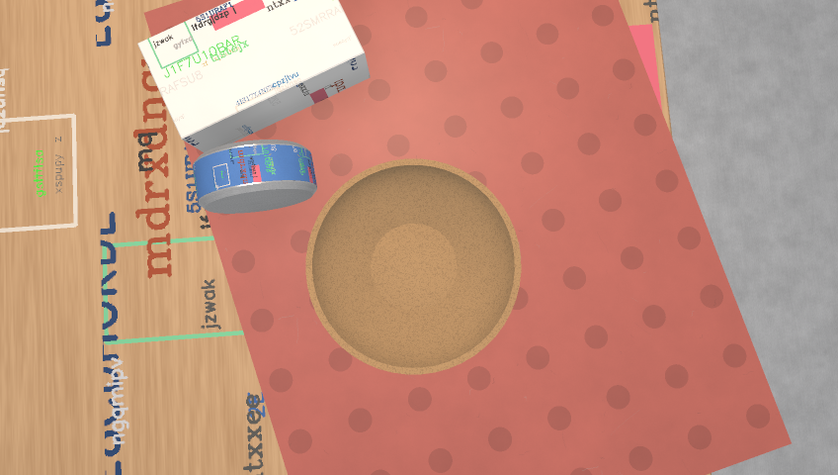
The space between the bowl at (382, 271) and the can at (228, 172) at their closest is 15 mm.
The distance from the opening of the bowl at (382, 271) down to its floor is 41 mm.
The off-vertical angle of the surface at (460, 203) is 45 degrees.
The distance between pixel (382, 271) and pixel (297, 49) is 180 mm.
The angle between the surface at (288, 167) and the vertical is 44 degrees.
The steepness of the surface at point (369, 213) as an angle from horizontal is 40 degrees.
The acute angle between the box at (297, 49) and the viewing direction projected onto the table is 62 degrees.
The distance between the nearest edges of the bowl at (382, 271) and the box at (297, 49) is 80 mm.
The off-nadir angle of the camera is 5 degrees.
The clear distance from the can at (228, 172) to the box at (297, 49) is 22 mm.
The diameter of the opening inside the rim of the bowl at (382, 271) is 147 mm.
